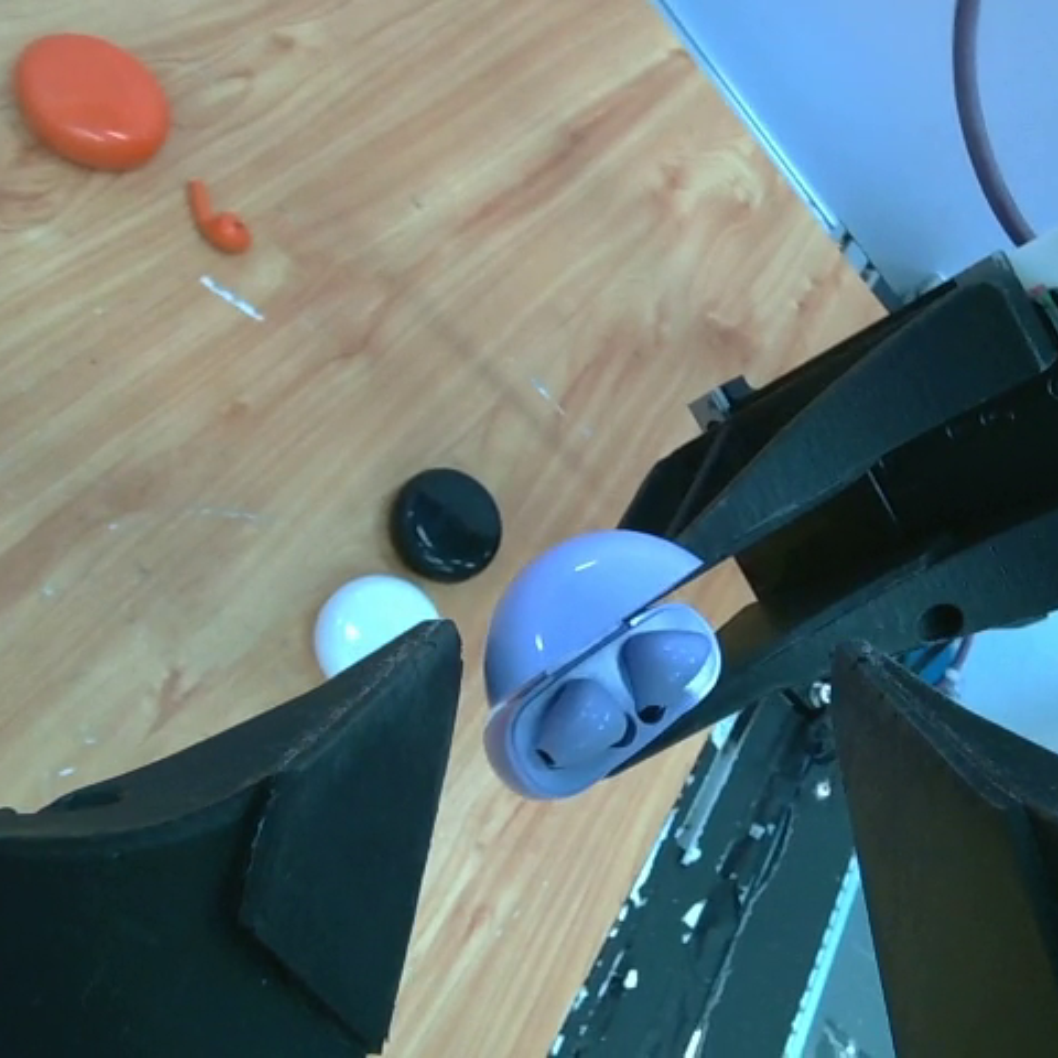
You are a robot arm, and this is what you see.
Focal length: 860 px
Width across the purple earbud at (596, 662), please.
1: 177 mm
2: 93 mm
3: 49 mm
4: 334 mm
3
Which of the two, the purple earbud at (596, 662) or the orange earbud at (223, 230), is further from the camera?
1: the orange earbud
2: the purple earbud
1
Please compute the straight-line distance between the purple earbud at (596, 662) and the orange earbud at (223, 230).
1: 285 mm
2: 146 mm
1
